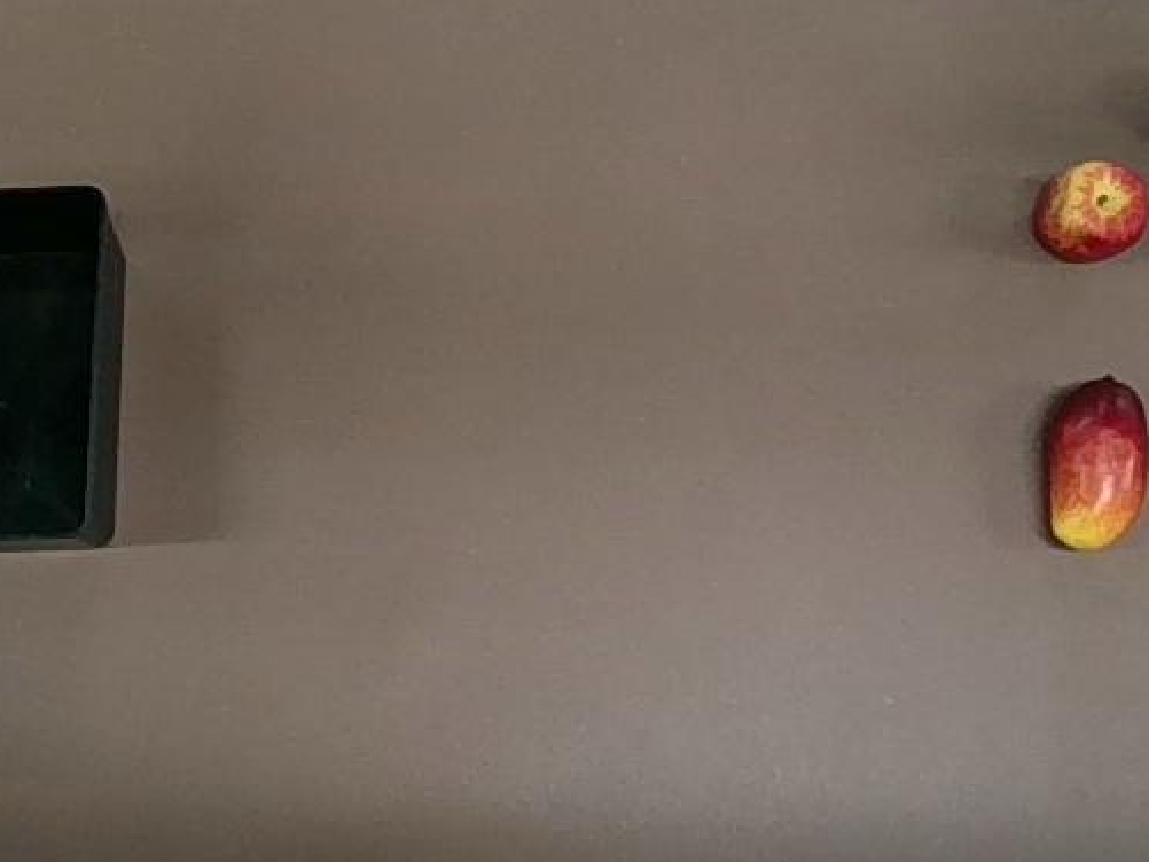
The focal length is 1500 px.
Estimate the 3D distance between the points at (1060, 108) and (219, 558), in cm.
72.4
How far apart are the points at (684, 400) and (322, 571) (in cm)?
28.7
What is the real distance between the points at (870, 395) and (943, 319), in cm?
8.3
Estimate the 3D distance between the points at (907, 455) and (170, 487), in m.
0.527
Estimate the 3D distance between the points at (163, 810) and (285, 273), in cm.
38.5
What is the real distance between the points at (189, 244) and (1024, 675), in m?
0.668
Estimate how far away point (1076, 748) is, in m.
1.009
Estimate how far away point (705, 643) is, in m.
1.030
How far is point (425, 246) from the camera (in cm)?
112.5
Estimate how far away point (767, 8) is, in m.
1.189
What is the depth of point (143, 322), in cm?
110.4
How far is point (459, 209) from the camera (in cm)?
113.6
